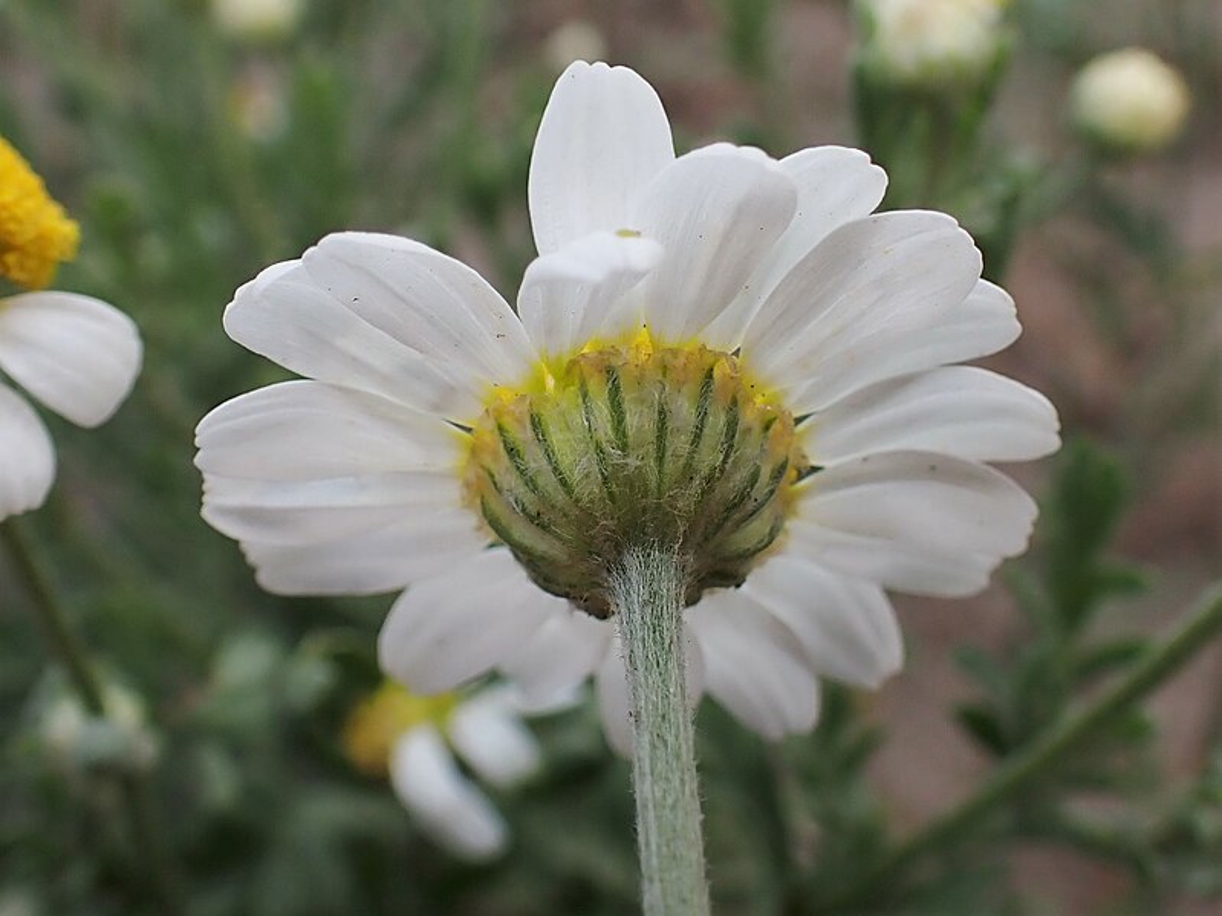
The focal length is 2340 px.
The camera is separated from the daisy-like flower at (x=638, y=418) by 8.4 cm.
Edge to edge, the yellow flower center at (x=635, y=467) spans 1.2 cm.
A grasp on the daisy-like flower at (x=638, y=418) requires a jaw opening of about 3.0 cm.
